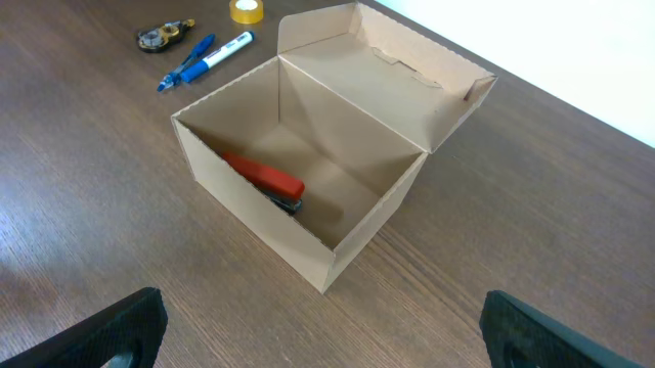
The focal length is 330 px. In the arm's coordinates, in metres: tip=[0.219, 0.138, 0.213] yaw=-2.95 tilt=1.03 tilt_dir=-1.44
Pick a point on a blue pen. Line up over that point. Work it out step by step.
Blue pen: pixel (171, 80)
Spot straight below the gripper: below the picture
Error right in the picture ≈ -0.193 m
Error up in the picture ≈ 0.344 m
Picture right, in the arm's axes = (cos(yaw), sin(yaw)) = (cos(-2.95), sin(-2.95)) = (-0.982, -0.190)
Picture up, in the arm's axes = (-sin(yaw), cos(yaw)) = (0.190, -0.982)
Move = error right · picture right + error up · picture up = -0.193 · (-0.982, -0.190) + 0.344 · (0.190, -0.982) = (0.255, -0.301) m
Target = tip + move = (0.219, 0.138) + (0.255, -0.301) = (0.474, -0.163) m
Length of the move = √(0.255² + (-0.301)²) = 0.394 m
Already lined up (within 0.02 m)? 0.394 ≥ 0.02, so no
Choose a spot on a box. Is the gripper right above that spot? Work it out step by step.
Box: pixel (342, 111)
Spot straight below the gripper: below the picture
Error right in the picture ≈ 0.031 m
Error up in the picture ≈ 0.233 m
Picture right, in the arm's axes = (cos(yaw), sin(yaw)) = (cos(-2.95), sin(-2.95)) = (-0.982, -0.190)
Picture up, in the arm's axes = (-sin(yaw), cos(yaw)) = (0.190, -0.982)
Move = error right · picture right + error up · picture up = 0.031 · (-0.982, -0.190) + 0.233 · (0.190, -0.982) = (0.014, -0.235) m
Target = tip + move = (0.219, 0.138) + (0.014, -0.235) = (0.233, -0.097) m
Length of the move = √(0.014² + (-0.235)²) = 0.235 m
Lined up (within 0.02 m)? 0.235 ≥ 0.02, so no
